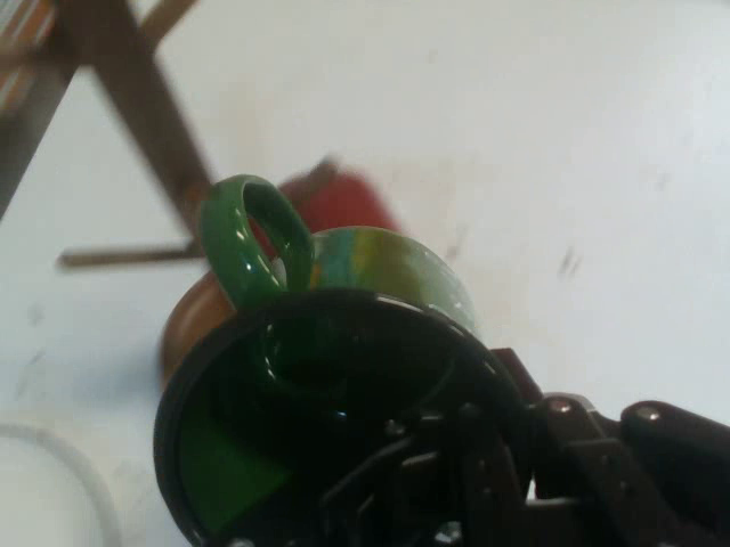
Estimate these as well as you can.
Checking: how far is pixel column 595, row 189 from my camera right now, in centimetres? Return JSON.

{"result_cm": 51.0}

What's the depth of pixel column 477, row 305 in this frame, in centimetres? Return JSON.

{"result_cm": 47.0}

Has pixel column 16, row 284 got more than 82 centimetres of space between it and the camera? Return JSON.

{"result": false}

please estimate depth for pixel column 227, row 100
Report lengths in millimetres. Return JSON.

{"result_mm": 601}

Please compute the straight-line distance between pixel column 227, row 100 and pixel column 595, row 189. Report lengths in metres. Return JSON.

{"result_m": 0.316}

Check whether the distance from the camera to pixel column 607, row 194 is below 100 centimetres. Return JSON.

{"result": true}

